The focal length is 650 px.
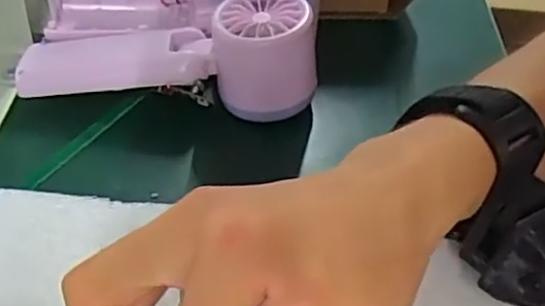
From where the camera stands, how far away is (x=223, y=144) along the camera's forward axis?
35.5 cm

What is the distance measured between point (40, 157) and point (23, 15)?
0.106 m

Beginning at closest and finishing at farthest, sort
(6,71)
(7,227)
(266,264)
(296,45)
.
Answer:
(266,264) < (7,227) < (296,45) < (6,71)

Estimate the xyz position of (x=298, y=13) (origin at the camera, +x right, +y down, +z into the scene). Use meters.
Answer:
(0.013, -0.073, 0.346)

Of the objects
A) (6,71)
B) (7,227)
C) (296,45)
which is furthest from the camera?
(6,71)

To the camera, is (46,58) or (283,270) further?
(46,58)

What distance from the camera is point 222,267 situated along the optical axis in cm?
18.5

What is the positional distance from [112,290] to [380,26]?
0.320 m

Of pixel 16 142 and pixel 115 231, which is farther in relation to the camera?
pixel 16 142

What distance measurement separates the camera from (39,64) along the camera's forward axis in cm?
36.2

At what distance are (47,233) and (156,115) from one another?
0.337 ft

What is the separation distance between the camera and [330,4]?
1.451 feet

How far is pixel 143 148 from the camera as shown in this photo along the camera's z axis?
1.143 feet

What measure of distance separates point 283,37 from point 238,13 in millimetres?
34

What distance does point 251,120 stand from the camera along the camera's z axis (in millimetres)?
365

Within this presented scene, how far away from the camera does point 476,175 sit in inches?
10.08

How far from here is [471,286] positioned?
29.0 centimetres

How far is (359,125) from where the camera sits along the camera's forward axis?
1.399 feet

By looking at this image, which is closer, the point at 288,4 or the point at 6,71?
the point at 288,4

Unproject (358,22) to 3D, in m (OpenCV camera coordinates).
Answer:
(0.058, -0.090, 0.454)

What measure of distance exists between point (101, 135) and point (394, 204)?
7.46 inches

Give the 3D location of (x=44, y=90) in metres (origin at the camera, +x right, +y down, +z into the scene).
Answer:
(-0.126, -0.035, 0.355)

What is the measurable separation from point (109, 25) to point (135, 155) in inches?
3.62
